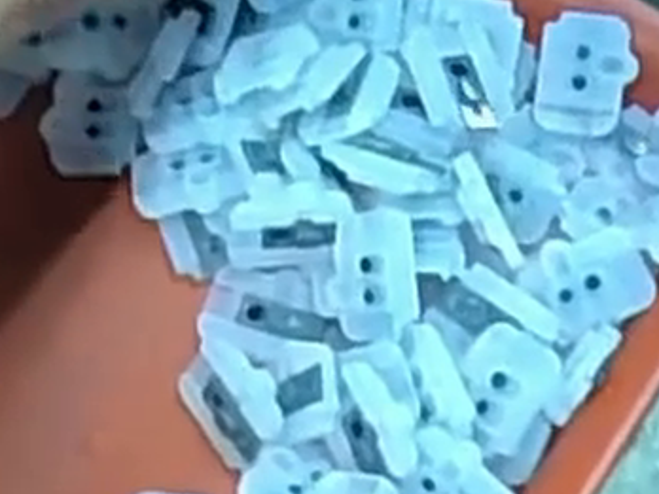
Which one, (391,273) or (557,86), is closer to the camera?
(391,273)

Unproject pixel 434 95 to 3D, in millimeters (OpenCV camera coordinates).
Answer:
(19, -27, 272)

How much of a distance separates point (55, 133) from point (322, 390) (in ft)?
0.236

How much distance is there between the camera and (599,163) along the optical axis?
10.94 inches

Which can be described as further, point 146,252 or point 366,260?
point 146,252

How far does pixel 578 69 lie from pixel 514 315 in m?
0.048

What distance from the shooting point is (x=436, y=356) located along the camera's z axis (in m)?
0.253

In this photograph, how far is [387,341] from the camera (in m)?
0.253

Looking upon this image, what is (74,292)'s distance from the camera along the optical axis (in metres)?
0.279

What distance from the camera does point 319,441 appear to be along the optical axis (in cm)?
25.2

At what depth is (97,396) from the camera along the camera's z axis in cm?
27.0

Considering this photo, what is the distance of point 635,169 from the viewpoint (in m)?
0.276

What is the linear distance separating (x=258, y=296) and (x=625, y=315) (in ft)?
0.212

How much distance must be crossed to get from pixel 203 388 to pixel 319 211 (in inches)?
1.44

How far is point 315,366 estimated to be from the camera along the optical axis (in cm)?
25.3

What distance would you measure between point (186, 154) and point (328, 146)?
0.027 metres

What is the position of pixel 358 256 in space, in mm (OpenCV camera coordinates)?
(5, 2, 255)

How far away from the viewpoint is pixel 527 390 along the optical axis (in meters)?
0.250

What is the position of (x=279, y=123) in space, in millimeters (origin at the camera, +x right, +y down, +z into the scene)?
(-9, -21, 266)
